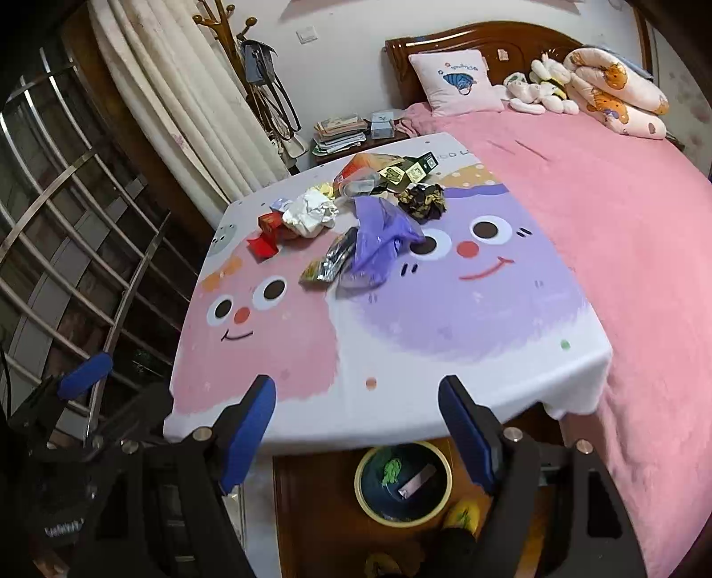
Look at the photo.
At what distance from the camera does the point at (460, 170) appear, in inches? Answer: It's about 18.4in away.
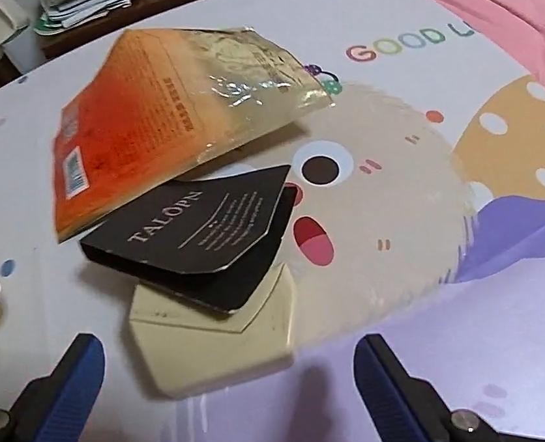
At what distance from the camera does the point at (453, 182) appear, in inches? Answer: It's about 7.1in away.
